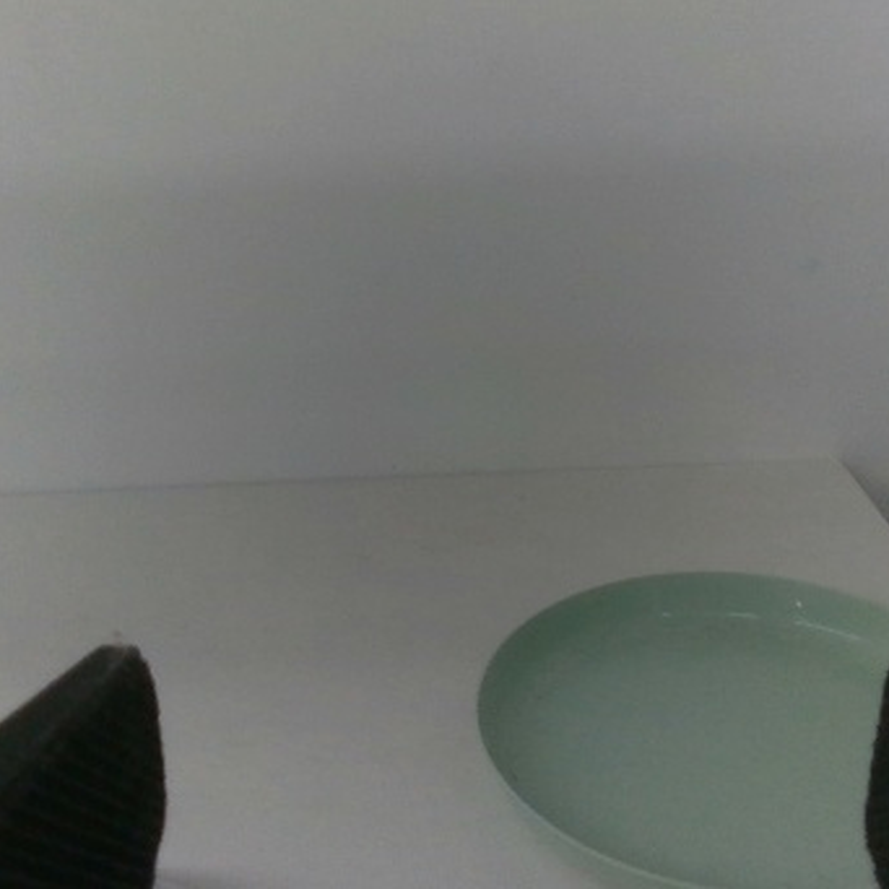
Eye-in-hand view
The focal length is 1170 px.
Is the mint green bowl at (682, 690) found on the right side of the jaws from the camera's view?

yes

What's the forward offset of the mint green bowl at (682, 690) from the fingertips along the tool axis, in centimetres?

29.5 cm

